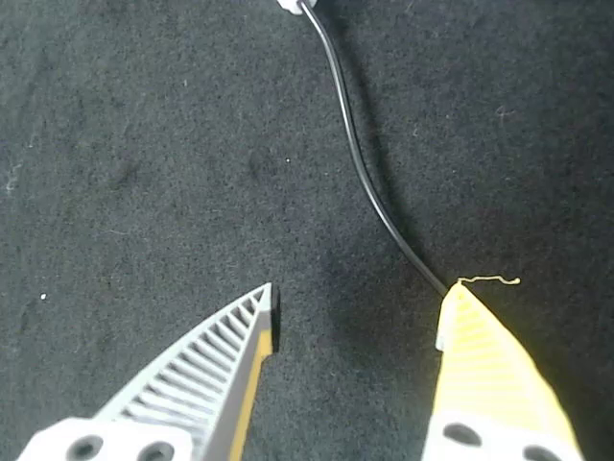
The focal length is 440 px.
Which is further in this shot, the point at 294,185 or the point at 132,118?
the point at 132,118

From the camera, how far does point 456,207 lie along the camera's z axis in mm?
136

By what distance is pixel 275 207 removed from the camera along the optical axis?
154 mm

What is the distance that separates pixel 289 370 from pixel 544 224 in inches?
3.62

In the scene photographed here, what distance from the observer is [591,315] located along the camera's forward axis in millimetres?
123

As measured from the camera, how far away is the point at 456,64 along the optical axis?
0.14m

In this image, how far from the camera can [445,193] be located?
0.14 m

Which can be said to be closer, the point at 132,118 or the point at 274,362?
the point at 274,362

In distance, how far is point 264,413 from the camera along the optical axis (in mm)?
150

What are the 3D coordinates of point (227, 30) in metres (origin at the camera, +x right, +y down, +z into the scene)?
(-0.026, -0.073, 0.165)

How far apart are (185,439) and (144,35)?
158 mm

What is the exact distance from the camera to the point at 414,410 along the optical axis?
0.444ft

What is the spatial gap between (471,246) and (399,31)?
0.242 feet

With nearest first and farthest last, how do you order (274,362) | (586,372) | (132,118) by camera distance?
(586,372)
(274,362)
(132,118)

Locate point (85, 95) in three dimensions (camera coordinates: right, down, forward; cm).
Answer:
(-8.8, -5.4, 18.3)

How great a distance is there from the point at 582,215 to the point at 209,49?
0.14m

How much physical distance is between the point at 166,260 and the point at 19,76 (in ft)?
0.37

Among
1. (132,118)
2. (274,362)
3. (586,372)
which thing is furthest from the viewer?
(132,118)

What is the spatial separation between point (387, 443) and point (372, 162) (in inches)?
3.51

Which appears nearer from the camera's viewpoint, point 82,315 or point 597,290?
point 597,290

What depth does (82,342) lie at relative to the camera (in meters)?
0.17

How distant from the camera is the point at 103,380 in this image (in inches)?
6.72

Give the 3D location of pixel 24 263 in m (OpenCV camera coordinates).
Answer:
(-0.116, 0.016, 0.187)
